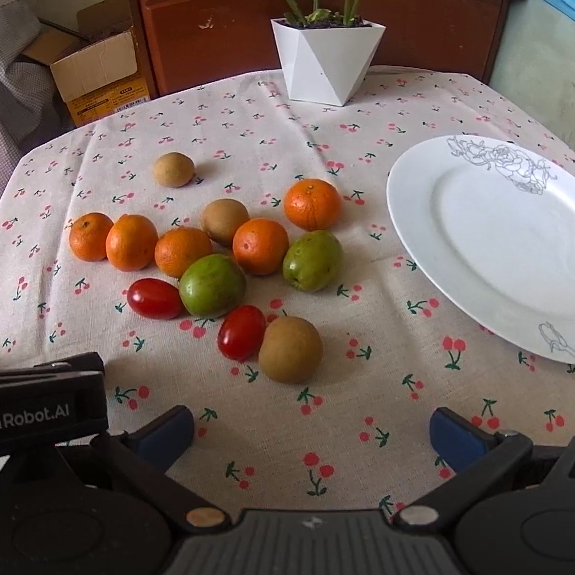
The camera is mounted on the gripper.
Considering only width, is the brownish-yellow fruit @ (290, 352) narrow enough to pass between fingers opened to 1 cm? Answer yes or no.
No
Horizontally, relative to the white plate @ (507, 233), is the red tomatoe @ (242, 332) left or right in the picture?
Left
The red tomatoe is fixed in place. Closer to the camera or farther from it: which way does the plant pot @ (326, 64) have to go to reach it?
Closer
